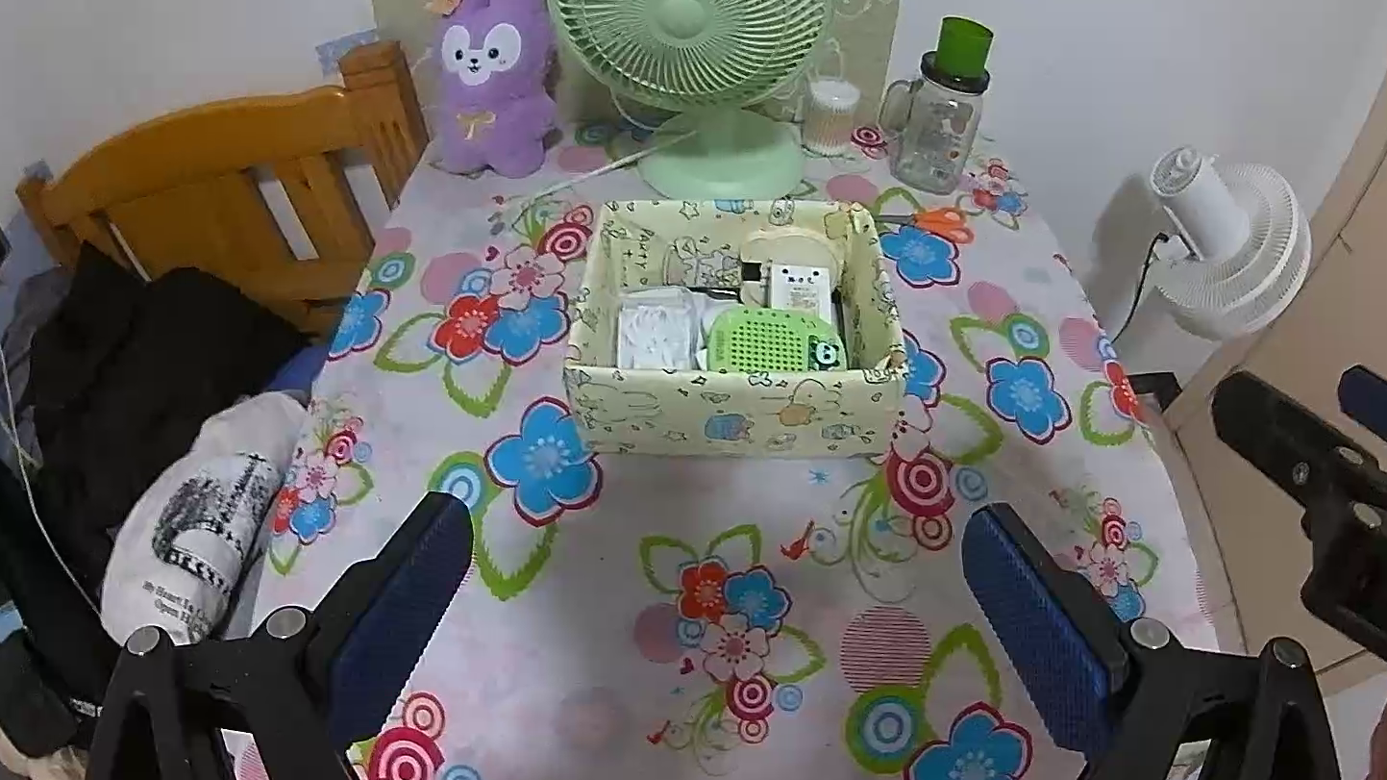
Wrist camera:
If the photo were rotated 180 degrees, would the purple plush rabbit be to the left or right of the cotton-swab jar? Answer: Right.
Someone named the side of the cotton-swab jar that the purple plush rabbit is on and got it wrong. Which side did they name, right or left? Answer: Right.
